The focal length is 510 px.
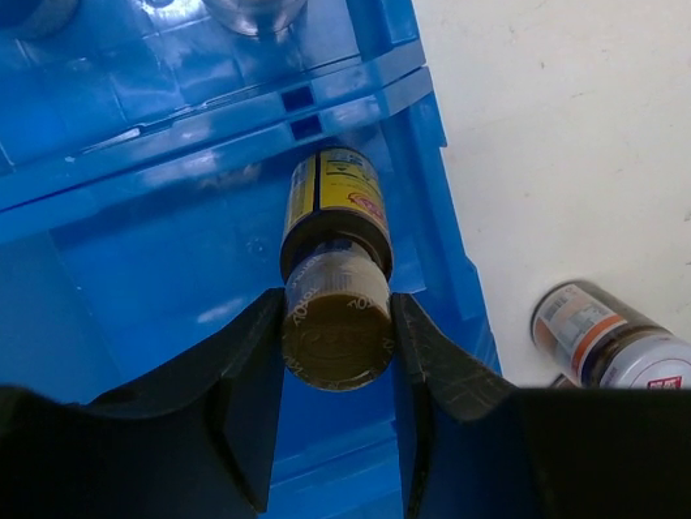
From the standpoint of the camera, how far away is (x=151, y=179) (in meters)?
0.188

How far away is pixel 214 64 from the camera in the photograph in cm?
27.8

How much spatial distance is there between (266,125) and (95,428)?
156mm

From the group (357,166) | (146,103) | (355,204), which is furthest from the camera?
(146,103)

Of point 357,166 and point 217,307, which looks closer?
point 357,166

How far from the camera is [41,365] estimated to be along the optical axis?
0.253 meters

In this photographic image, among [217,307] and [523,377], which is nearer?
[217,307]

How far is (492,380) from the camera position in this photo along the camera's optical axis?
0.271 feet

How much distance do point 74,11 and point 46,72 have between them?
0.036m

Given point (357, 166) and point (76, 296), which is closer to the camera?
point (357, 166)

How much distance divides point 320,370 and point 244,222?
0.195 meters

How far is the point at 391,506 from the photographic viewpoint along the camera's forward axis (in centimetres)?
37.8

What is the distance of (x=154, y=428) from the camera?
55mm

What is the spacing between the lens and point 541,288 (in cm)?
35.2

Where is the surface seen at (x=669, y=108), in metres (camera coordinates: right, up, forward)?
(0.210, 0.098, 0.321)

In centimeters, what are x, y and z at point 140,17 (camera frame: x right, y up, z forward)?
(-10.8, 12.7, 26.6)

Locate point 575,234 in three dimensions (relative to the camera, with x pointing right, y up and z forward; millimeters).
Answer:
(156, 17, 342)

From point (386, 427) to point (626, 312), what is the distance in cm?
17.0

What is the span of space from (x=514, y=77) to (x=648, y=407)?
0.306 m

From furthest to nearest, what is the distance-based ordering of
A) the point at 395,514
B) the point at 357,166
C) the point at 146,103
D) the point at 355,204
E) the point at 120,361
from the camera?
the point at 395,514
the point at 120,361
the point at 146,103
the point at 357,166
the point at 355,204

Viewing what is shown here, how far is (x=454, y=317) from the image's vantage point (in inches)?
11.64

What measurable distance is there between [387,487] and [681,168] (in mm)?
308

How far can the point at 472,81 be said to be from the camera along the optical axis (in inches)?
11.81
